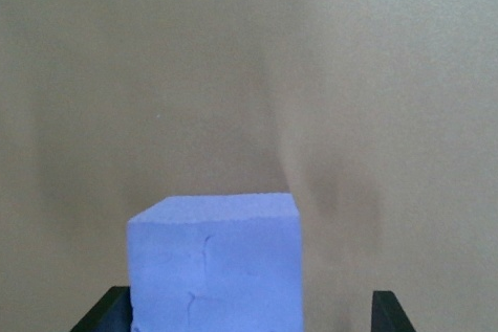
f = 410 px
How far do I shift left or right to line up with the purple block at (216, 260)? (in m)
left by 0.01 m
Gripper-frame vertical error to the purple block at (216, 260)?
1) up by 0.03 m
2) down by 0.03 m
1
